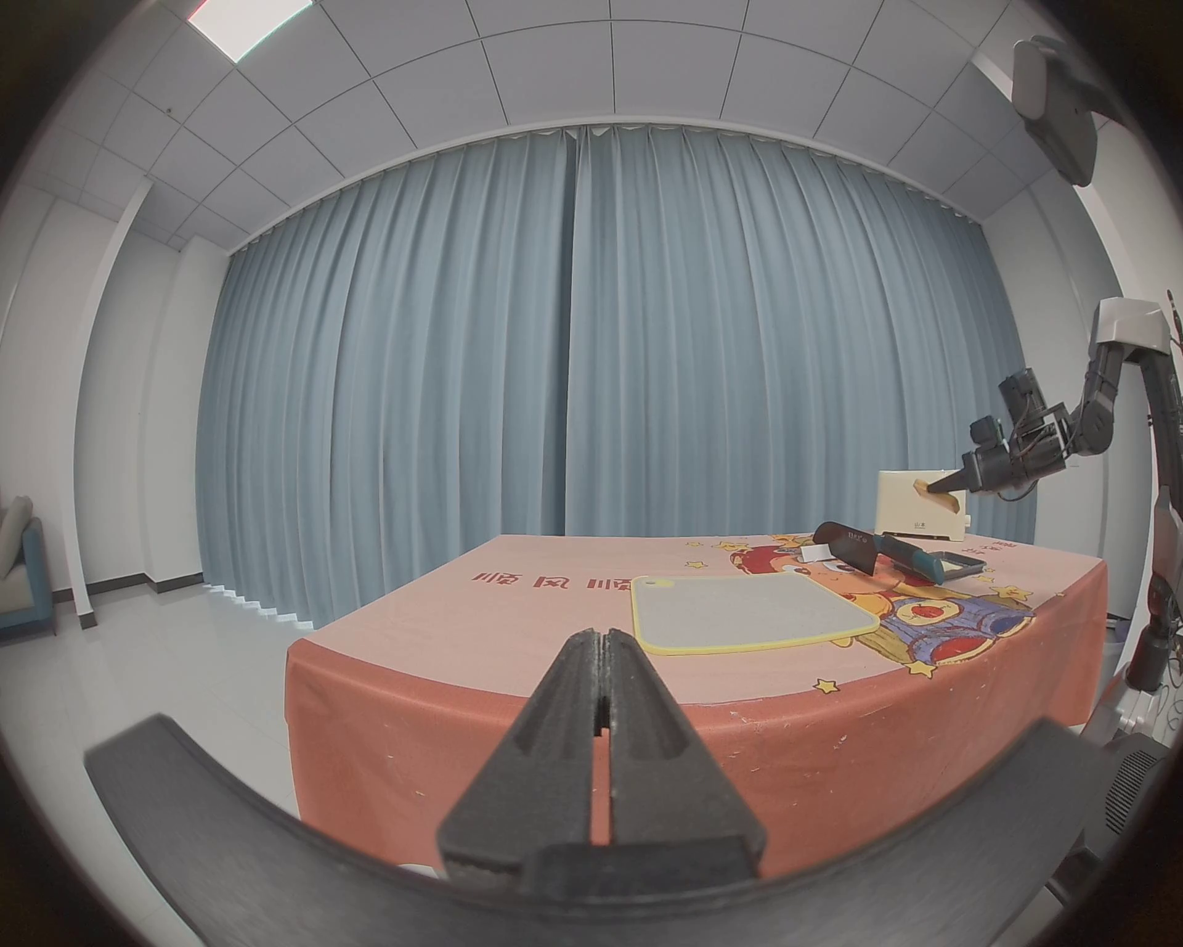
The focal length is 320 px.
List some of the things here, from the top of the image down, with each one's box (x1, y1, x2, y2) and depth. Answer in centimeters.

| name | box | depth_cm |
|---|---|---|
| blue curtain | [197, 128, 1022, 626] | 125.1 |
| white cutting board | [631, 572, 879, 655] | 32.3 |

